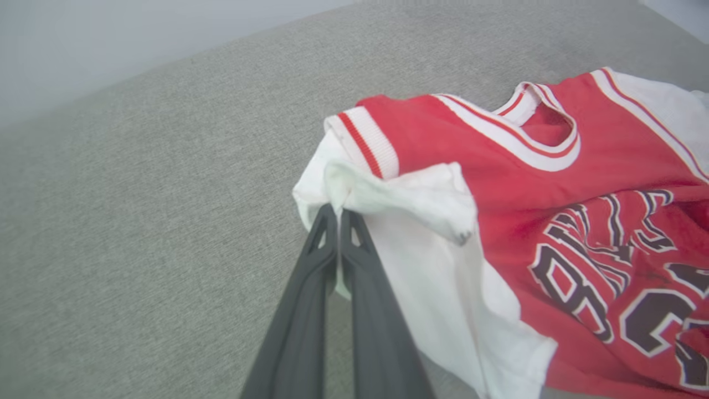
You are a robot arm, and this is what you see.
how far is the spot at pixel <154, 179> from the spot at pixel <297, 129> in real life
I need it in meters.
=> The real-world distance between the spot at pixel <297, 129> and the spot at pixel <154, 179> is approximately 0.114 m.
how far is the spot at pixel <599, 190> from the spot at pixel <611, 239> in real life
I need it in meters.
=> The real-world distance between the spot at pixel <611, 239> and the spot at pixel <599, 190> is approximately 0.034 m.
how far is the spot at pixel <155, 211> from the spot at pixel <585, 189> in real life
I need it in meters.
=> The real-world distance between the spot at pixel <585, 189> and the spot at pixel <155, 211> is approximately 0.300 m.
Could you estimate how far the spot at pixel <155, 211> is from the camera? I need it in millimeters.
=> In this image, the depth of the spot at pixel <155, 211> is roughly 190 mm.
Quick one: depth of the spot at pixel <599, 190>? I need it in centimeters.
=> Looking through the camera, the spot at pixel <599, 190> is about 18.5 cm away.
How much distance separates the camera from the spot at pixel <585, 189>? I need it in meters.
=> The estimated depth of the spot at pixel <585, 189> from the camera is 0.181 m.
